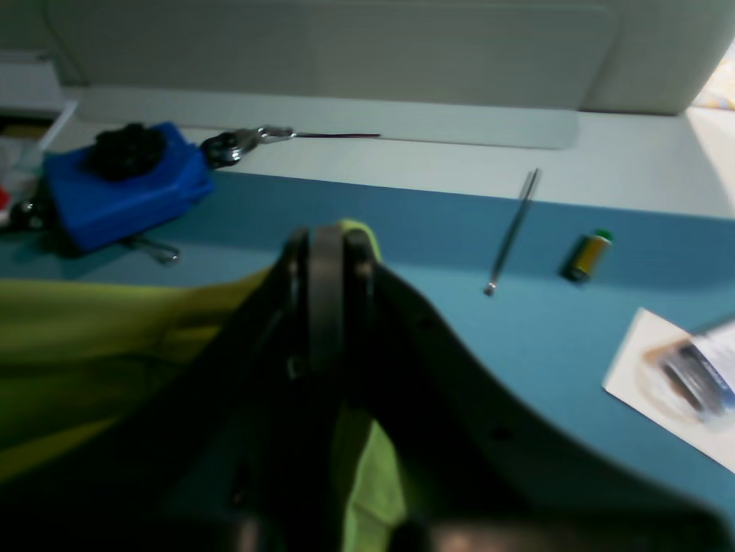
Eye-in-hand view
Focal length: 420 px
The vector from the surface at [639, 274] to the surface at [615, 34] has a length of 8 in.
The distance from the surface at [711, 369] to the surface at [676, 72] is 11 in.
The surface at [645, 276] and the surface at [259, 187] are 13 in apart.
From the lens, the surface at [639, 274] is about 14 in away.
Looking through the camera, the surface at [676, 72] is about 16 in away.
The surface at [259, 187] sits 15 in from the camera.
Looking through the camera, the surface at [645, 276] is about 14 in away.
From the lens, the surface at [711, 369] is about 11 in away.
